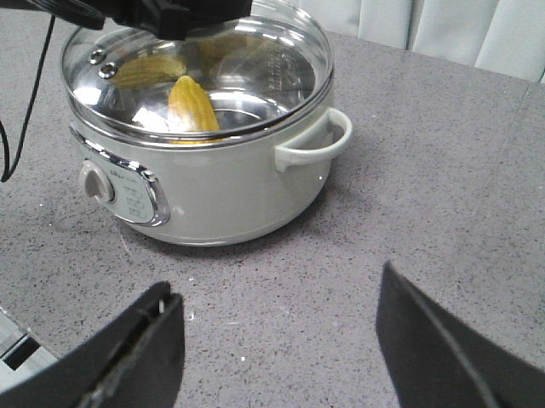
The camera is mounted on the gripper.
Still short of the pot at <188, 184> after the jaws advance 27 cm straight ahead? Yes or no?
No

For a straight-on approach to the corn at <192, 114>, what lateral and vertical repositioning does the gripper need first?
Shift it 8.0 cm left and 0.1 cm up.

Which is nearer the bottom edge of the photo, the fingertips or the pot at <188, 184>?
The fingertips are closer to the bottom edge than the pot at <188, 184>.

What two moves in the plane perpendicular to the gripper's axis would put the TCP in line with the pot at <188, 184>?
Move 6.7 cm left and 3.6 cm down.

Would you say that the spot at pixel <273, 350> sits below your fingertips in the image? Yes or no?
Yes.

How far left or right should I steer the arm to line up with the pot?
Roughly 6.7 cm left for the pot.

